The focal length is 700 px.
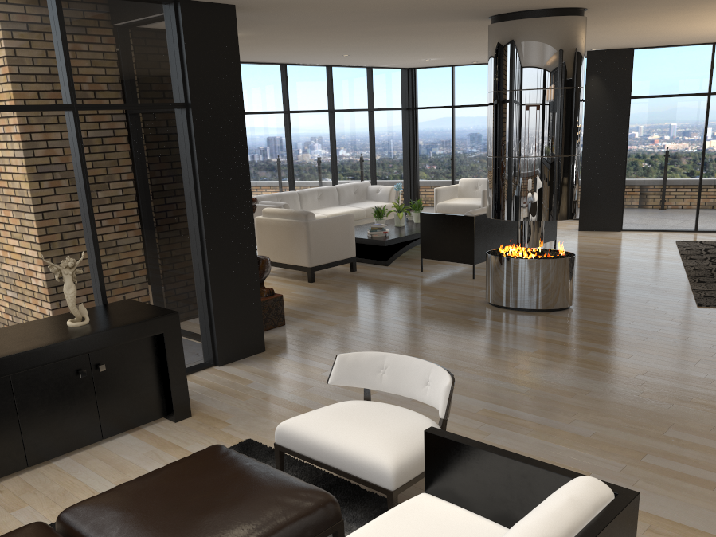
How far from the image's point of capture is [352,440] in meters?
3.24

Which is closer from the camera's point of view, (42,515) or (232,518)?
(232,518)

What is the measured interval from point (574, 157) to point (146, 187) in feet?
12.5

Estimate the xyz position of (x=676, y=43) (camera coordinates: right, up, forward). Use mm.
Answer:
(4550, 3196, 10307)

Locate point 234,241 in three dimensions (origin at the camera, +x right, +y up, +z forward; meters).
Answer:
(-0.99, 0.21, 5.69)

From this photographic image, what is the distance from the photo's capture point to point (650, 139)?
10959mm

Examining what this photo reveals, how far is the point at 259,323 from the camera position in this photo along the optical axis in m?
5.96

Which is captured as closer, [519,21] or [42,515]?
[42,515]

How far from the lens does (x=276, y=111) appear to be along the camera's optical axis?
11.0m

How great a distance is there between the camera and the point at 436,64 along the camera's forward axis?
12.5 m

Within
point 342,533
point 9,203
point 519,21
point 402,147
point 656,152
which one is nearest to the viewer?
point 342,533

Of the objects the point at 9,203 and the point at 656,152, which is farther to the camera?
the point at 656,152

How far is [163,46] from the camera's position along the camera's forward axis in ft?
17.1

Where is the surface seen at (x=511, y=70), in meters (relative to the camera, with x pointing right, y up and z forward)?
(1.40, 1.78, 6.55)

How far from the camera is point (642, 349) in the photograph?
566 cm

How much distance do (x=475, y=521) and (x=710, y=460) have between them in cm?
206

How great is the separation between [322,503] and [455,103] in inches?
444

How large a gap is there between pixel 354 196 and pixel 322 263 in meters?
3.55

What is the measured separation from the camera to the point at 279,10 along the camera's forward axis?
231 inches

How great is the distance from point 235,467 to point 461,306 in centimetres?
457

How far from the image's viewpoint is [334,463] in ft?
10.7

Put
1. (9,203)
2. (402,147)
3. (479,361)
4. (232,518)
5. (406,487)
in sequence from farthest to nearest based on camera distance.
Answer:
(402,147) → (479,361) → (9,203) → (406,487) → (232,518)

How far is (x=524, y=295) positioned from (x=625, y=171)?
5.27 m
